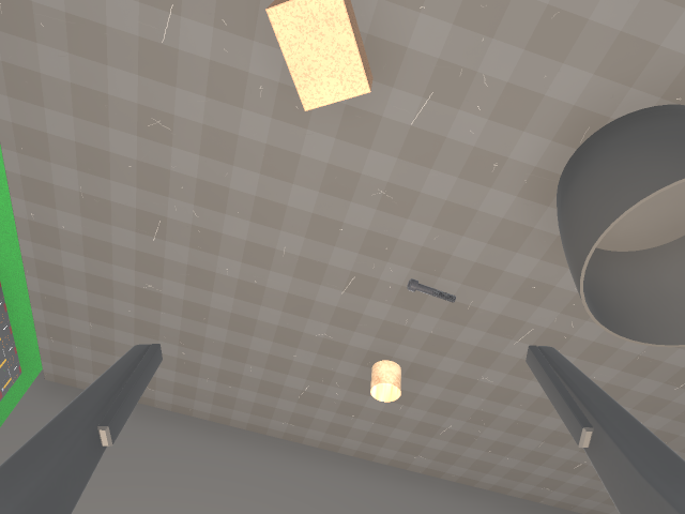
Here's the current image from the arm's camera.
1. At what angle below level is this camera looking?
approx. 51°
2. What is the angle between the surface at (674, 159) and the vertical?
approx. 1°
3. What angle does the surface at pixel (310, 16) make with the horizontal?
approx. 0°
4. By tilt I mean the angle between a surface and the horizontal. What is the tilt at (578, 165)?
approx. 81°
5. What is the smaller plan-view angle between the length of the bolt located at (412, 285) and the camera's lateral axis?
approx. 20°
